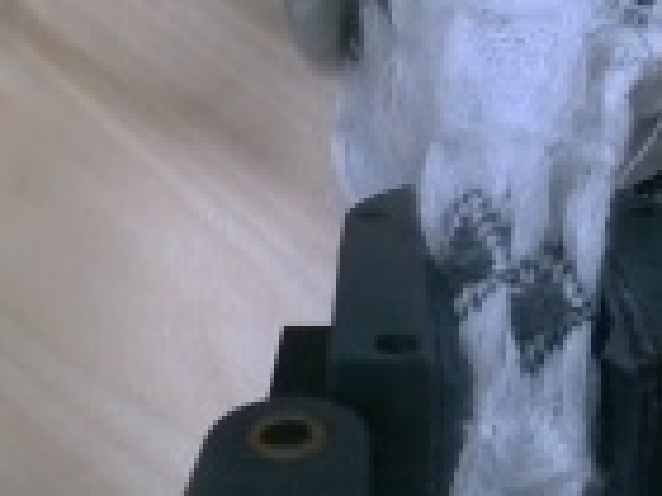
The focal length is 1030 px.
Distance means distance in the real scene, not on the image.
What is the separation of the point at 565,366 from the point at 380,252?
0.73 inches

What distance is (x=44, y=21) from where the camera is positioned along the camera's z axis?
0.222 metres

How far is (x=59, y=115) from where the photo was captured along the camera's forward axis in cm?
21.1

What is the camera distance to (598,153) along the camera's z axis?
8.7 centimetres

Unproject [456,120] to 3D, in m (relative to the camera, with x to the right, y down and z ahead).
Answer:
(0.011, -0.011, 0.089)

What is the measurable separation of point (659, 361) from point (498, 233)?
0.060ft

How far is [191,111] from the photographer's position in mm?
209

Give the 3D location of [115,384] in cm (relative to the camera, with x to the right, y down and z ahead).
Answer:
(-3.7, 2.4, 18.3)

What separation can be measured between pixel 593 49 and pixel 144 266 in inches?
4.79

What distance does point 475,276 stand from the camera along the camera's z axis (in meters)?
0.086

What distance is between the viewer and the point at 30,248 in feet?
0.645

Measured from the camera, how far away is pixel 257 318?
187 millimetres

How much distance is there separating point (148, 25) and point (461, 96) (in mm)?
144

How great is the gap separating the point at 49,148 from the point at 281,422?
148 millimetres

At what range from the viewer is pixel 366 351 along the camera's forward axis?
7.6 cm

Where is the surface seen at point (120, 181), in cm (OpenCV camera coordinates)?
(-4.0, -1.3, 20.3)

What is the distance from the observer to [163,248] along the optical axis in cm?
19.5
